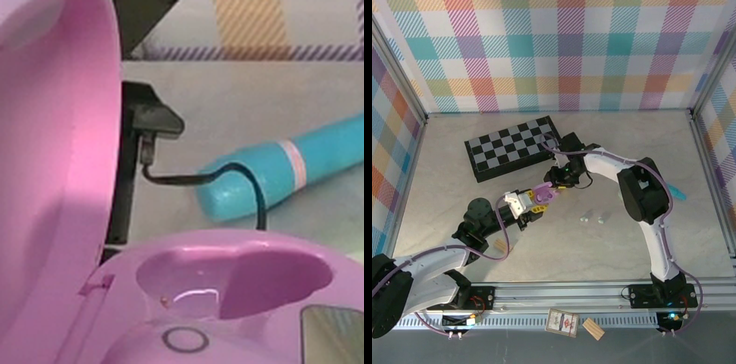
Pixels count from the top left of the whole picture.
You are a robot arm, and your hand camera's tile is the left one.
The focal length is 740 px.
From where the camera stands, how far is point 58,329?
0.277 feet

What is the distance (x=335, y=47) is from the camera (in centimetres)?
80.5

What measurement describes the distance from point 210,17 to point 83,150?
0.799 meters

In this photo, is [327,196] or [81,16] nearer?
[81,16]

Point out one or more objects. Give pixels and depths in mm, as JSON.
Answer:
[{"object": "teal pen", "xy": [352, 146], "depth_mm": 509}]

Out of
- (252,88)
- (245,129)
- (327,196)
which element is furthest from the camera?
(252,88)

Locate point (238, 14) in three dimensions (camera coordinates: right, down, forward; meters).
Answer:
(0.066, -0.195, 0.850)

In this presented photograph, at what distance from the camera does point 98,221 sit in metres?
0.100

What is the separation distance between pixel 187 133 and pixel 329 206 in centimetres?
19.2

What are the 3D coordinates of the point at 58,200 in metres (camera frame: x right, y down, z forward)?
(-0.016, 0.002, 0.098)

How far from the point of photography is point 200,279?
9.7 cm

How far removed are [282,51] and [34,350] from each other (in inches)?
31.23

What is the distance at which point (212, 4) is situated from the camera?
86.2cm

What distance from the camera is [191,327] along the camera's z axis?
0.226ft

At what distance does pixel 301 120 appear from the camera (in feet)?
2.039

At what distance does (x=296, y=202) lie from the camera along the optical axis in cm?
50.8

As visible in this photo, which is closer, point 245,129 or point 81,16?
point 81,16
